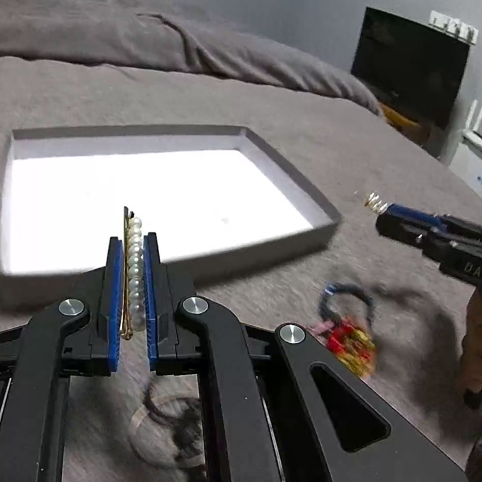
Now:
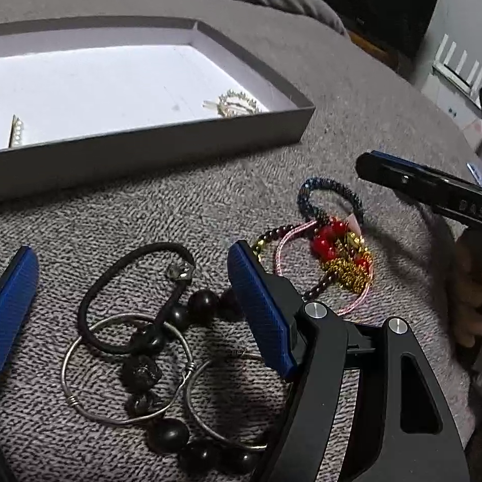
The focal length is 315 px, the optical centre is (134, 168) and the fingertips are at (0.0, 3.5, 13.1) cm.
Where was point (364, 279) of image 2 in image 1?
[365, 369]
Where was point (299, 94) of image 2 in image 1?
[329, 206]
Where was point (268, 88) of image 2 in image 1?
[304, 198]
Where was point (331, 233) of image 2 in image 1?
[342, 331]
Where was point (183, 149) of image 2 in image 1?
[230, 265]
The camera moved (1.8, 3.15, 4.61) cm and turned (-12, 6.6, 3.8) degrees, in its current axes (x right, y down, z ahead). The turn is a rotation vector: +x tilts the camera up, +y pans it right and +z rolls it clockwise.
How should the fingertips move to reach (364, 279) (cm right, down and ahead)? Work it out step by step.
Same point in image 1: (365, 369)
Lens distortion: too large to triangulate
Estimated depth ≈ 13.2 cm
Right of the camera ≈ 12.8 cm
Down from the camera ≈ 6.2 cm
From the fingertips = (right, down, depth) − fingertips = (12.8, 6.2, 13.2) − (0.0, 3.5, 13.1) = (12.8, 2.7, 0.1) cm
Between the fingers? no
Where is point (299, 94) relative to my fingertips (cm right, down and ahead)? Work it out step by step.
Same point in image 1: (329, 206)
Lens distortion: too large to triangulate
Estimated depth ≈ 24.0 cm
Right of the camera ≈ 14.2 cm
Down from the camera ≈ -6.4 cm
From the fingertips = (right, down, depth) − fingertips = (14.2, -6.4, 24.0) − (0.0, 3.5, 13.1) = (14.2, -9.9, 10.9) cm
Between the fingers? no
